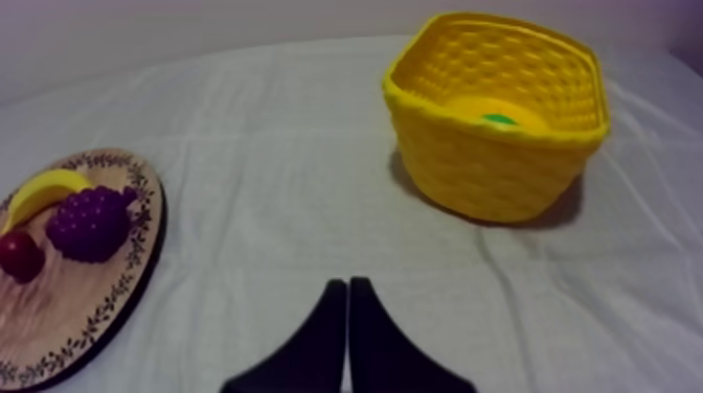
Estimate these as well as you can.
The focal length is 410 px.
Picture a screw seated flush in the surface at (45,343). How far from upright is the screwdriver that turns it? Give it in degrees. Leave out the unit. 9
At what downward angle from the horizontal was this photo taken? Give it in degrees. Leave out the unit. 47
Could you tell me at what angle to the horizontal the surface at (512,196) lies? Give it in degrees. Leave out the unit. 84
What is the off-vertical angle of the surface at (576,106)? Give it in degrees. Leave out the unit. 16
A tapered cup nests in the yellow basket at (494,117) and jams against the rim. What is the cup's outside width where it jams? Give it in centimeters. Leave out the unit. 21
